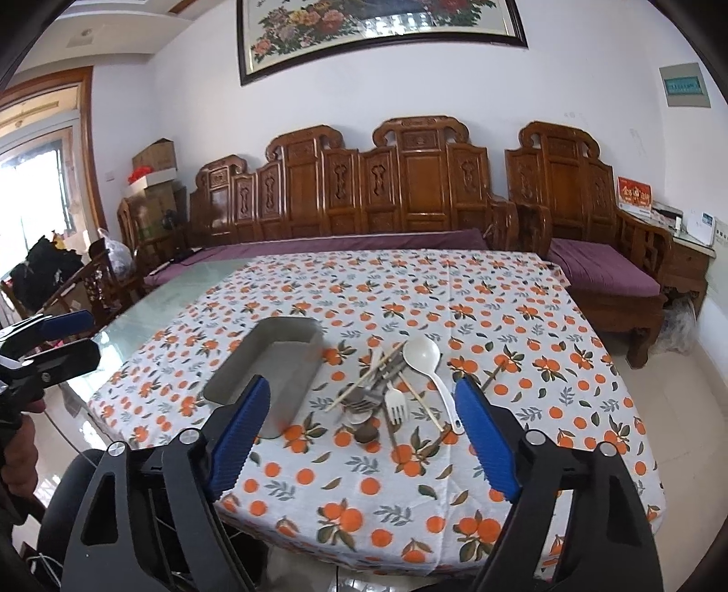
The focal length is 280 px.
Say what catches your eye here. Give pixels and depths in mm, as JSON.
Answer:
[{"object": "white fork", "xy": [395, 406], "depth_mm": 336}]

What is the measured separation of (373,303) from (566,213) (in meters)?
1.315

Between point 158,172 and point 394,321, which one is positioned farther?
point 158,172

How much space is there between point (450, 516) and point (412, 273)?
0.583m

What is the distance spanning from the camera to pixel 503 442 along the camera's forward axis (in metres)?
0.071

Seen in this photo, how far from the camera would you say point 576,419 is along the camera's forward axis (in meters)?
0.269

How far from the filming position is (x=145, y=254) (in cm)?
151.2

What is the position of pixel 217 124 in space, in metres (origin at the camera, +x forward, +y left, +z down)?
(1.550, 1.083, -1.365)

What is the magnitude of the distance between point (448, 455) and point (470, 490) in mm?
53

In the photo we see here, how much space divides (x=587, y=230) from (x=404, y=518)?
5.348ft

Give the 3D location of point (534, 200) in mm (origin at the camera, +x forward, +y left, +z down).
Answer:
(1214, -919, -570)

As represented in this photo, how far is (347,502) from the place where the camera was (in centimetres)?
24.0

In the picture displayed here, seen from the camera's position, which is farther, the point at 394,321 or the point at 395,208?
the point at 395,208

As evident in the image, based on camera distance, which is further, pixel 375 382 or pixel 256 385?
pixel 375 382

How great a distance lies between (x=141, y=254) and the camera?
4.885 feet

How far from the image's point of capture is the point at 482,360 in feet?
1.331

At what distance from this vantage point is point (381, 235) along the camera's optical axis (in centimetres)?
143.9

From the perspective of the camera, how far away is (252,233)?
5.745 feet
